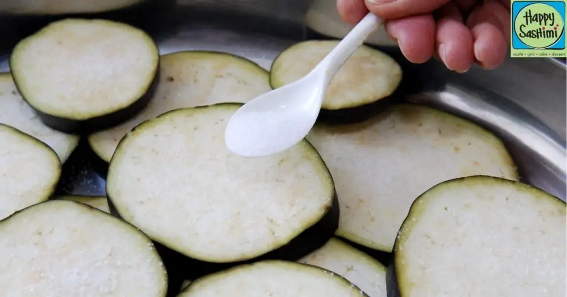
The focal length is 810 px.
The white plastic spoon at column 291, row 103 and the sliced eggplant at column 220, row 190 sit about 42 millimeters from each other.
The span of the sliced eggplant at column 220, row 190 along its longest direction is 82 millimeters.
The camera is separated from the white plastic spoon at column 291, row 103 by 296 millimeters.
